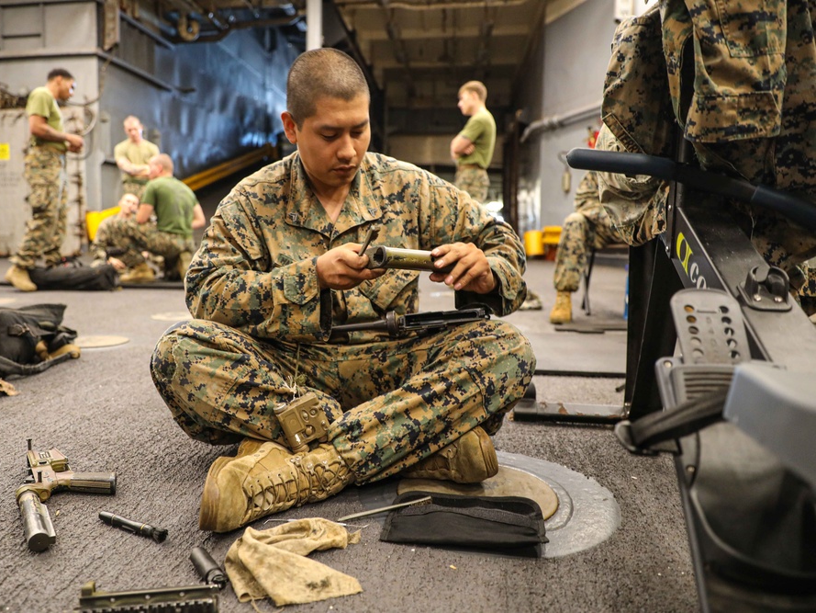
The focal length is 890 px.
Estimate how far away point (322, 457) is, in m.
1.77
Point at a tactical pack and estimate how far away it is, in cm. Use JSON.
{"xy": [0, 341], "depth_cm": 282.7}
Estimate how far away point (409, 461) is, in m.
1.81
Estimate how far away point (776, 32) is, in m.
1.42
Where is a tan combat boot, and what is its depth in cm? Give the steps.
Pixel: (268, 484)
Opposite edges: (202, 503), (345, 464)
Size in pixels = √((345 - 202)² + (503 - 464)²) = 148 px
Real size ≈ 28.3 cm
Depth = focal length · real size / size in pixels = 890 · 28.3 / 148 = 170.2 cm
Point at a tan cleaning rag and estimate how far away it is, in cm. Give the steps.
Pixel: (290, 563)
Opposite edges: (226, 569), (358, 541)
Size in pixels = √((358 - 226)² + (569 - 541)²) = 135 px
Real size ≈ 22.5 cm
Depth = focal length · real size / size in pixels = 890 · 22.5 / 135 = 148.3 cm
